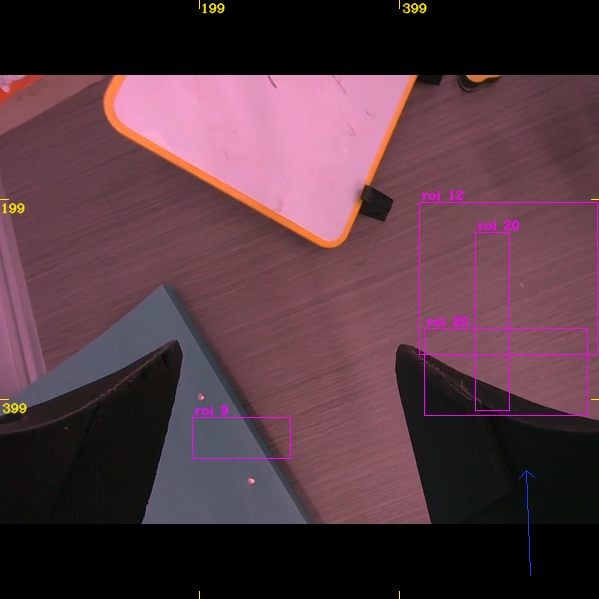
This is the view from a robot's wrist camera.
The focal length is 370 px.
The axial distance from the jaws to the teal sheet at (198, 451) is 2.7 centimeters.
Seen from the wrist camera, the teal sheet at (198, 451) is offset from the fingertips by 8.9 centimeters left.
